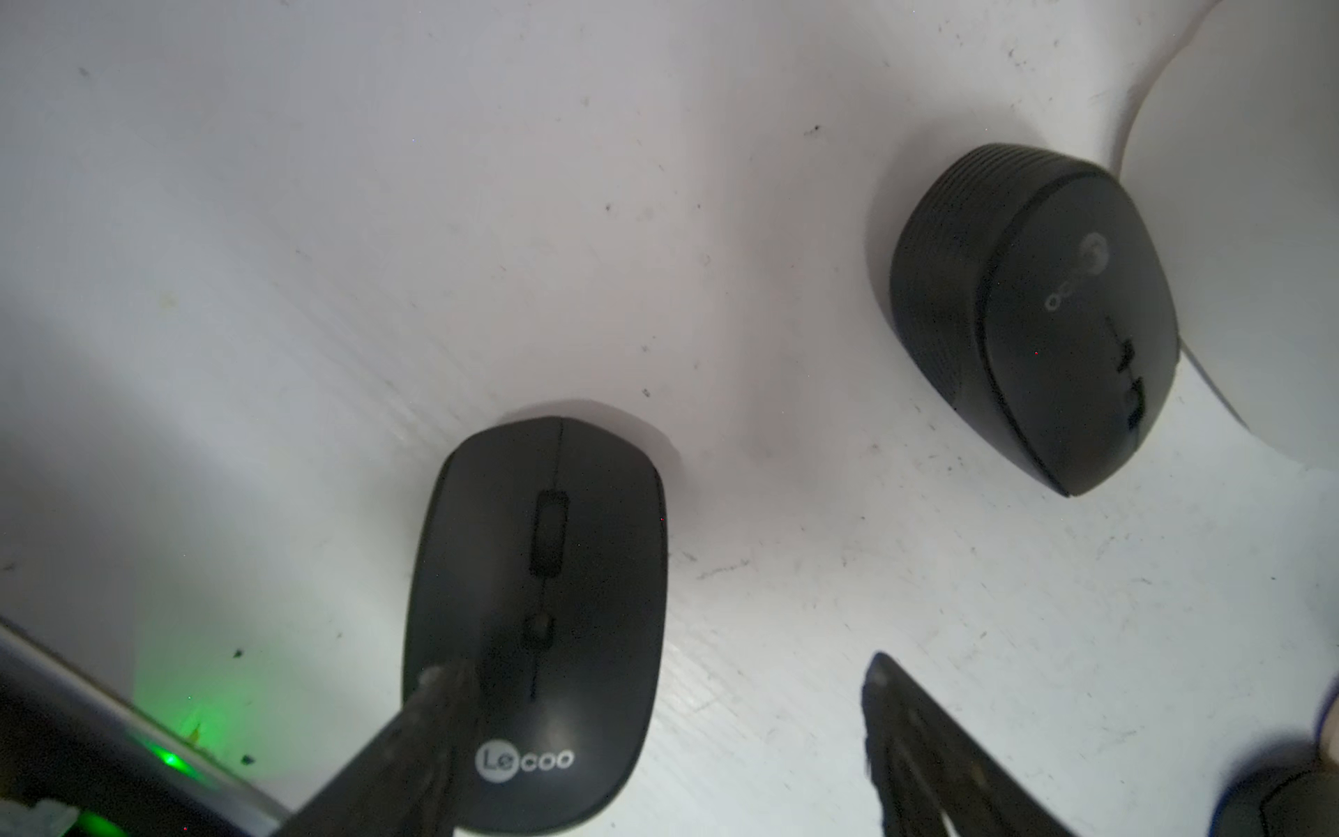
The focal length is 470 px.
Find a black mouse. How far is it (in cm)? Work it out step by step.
Location: (541, 570)
Opposite edges: (408, 611), (661, 640)
Span in pixels = √((661 − 408)² + (640 − 611)²) = 255 px
Real span ≈ 5.7 cm
Distance from the camera = focal length × real span / span in pixels = 470 × 5.7 / 255 = 10.5 cm
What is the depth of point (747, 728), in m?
0.144
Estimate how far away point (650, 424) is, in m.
0.128
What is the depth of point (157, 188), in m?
0.104
